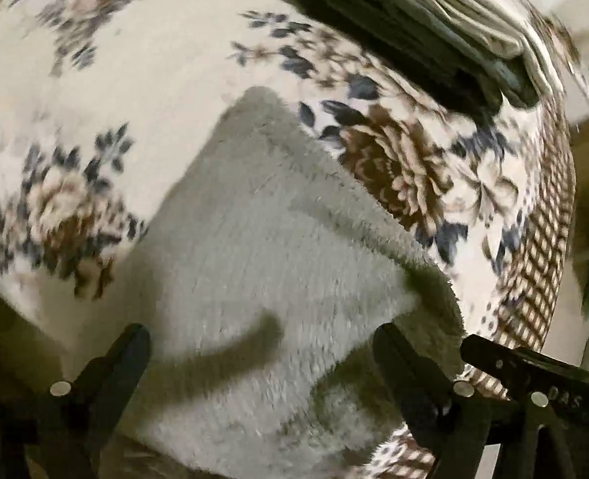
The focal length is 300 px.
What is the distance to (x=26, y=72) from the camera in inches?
8.75

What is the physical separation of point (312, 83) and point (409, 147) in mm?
133

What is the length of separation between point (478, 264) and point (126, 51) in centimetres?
49.9

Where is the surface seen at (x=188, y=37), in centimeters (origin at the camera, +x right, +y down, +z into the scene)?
(-11.7, -23.7, 27.8)

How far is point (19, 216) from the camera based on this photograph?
0.23 meters

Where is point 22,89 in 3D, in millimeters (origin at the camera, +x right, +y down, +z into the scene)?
(-330, -191, 222)

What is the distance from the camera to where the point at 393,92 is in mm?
332

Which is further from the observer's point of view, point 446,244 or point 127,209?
point 446,244

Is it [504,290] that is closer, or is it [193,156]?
[193,156]

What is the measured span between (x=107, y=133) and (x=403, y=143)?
32.8 centimetres

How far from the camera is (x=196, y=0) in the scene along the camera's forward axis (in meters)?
0.29

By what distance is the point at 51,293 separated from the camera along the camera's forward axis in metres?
0.23

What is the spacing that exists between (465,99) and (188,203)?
395 mm

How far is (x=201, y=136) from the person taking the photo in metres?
0.27

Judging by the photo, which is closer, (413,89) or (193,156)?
(193,156)

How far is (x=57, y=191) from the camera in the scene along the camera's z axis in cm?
24.0

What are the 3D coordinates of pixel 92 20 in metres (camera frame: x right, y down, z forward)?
(-0.251, -0.290, 0.248)

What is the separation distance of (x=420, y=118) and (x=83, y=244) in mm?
410

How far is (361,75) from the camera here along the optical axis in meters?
0.32

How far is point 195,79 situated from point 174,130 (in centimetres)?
6.4

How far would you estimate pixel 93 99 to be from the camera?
249 mm
